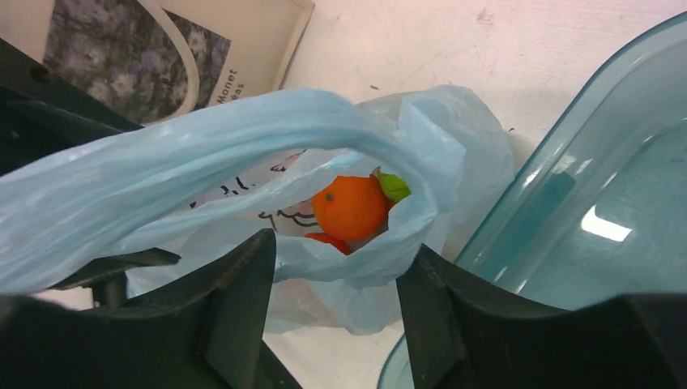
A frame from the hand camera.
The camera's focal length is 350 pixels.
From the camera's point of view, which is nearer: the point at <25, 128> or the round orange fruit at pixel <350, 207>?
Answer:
the point at <25, 128>
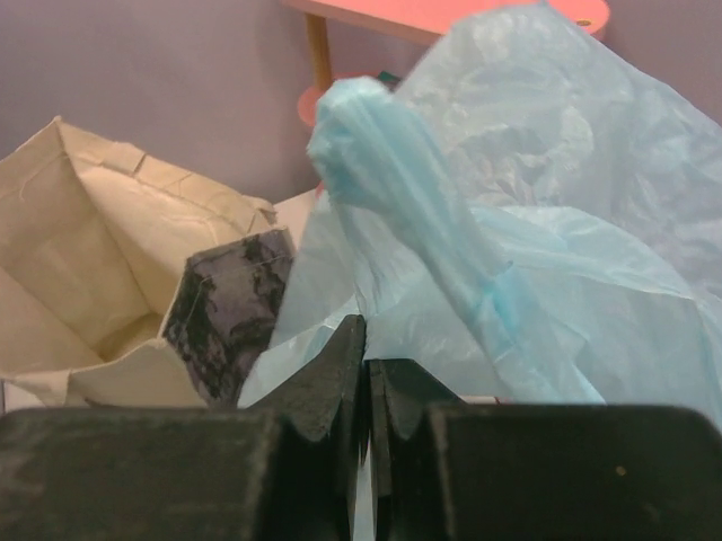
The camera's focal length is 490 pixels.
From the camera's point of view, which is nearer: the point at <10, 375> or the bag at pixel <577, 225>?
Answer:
the bag at pixel <577, 225>
